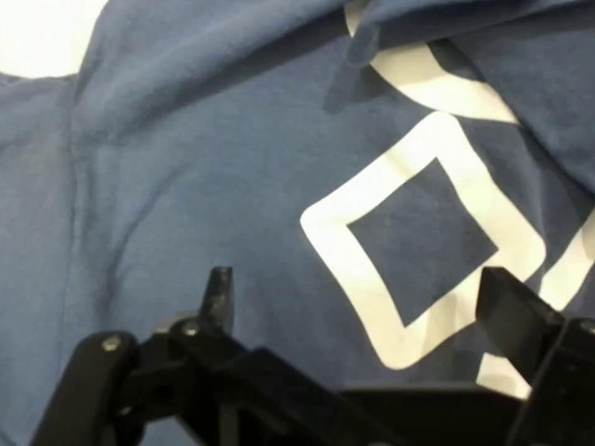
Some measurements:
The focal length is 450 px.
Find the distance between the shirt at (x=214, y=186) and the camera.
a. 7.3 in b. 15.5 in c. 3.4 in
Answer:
a. 7.3 in
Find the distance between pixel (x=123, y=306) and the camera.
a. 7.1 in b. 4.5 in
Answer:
a. 7.1 in
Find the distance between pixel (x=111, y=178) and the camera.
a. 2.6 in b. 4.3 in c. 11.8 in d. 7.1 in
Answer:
d. 7.1 in
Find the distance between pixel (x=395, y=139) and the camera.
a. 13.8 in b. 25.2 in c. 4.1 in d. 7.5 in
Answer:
d. 7.5 in
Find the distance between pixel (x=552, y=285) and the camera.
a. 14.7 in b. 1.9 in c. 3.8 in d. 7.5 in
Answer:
d. 7.5 in
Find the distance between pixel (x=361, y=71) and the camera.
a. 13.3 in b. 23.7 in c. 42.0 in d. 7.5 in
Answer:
d. 7.5 in
